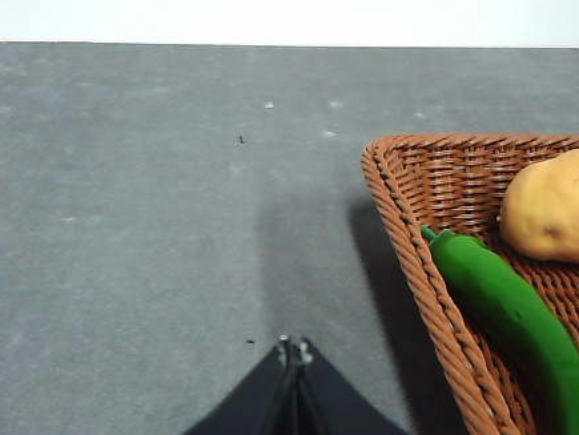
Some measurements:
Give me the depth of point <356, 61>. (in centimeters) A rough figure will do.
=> Roughly 70 centimeters from the viewpoint.
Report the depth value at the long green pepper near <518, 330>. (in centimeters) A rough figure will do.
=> Looks like 26 centimeters.
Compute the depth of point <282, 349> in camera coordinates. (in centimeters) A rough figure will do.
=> Around 12 centimeters.
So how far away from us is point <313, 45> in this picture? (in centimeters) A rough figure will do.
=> The camera is 75 centimeters from point <313, 45>.
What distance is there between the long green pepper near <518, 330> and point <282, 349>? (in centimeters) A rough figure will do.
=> My estimate is 18 centimeters.
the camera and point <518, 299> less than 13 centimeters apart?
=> No
